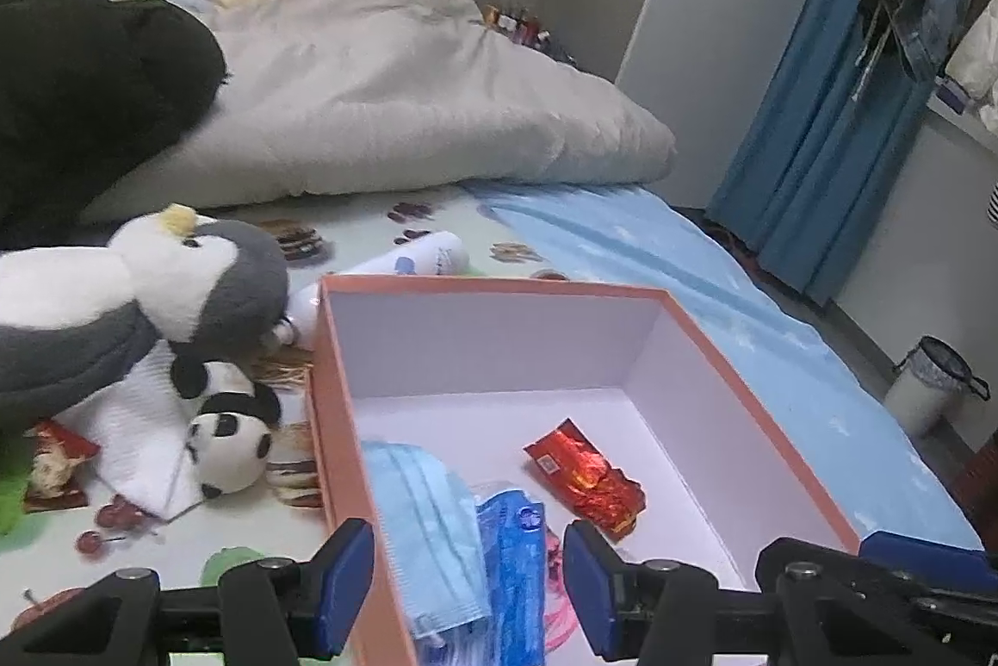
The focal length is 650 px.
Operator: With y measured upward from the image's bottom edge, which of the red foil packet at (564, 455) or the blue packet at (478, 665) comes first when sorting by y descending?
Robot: the red foil packet
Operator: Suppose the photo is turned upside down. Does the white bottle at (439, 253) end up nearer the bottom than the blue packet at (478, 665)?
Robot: yes
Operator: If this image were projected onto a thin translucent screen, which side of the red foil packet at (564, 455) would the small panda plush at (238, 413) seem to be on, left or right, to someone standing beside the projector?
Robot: left
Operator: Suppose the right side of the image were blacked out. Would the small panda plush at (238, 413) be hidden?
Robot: no
